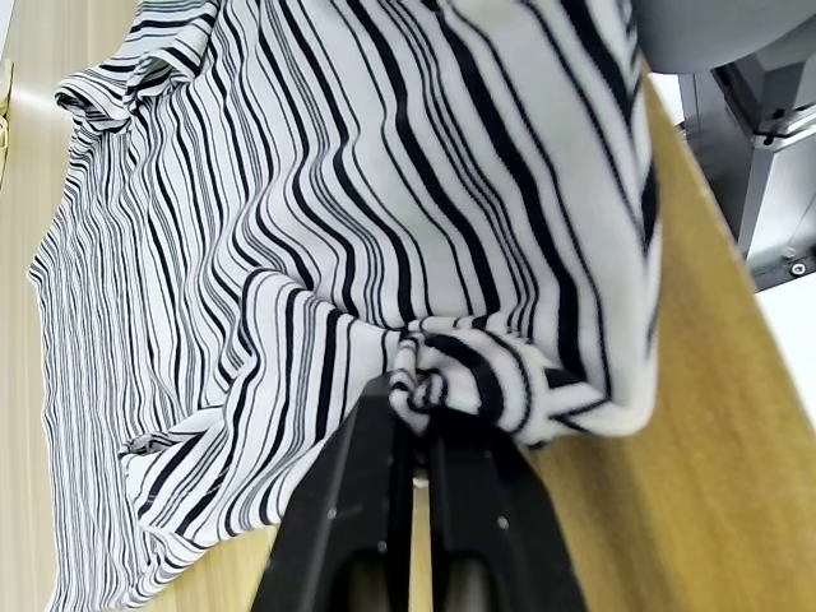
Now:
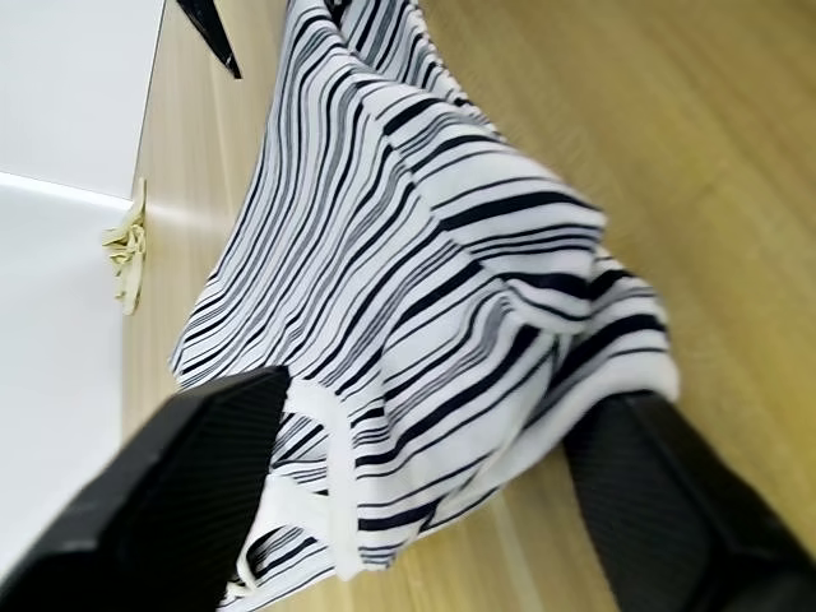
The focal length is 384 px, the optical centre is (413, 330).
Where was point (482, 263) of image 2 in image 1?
moved
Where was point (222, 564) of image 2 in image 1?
on the gripper
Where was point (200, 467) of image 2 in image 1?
on the gripper
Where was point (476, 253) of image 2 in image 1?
moved
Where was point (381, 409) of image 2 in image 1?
moved
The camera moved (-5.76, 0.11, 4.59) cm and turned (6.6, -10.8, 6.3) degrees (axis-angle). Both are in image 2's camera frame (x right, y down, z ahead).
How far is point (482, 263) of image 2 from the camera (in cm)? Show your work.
Same point in image 1: it moved, so can't triangulate
Depth by eye ≈ 10.6 cm
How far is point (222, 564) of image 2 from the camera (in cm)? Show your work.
Same point in image 1: it moves with the camera, so can't triangulate
Depth by eye ≈ 6.9 cm
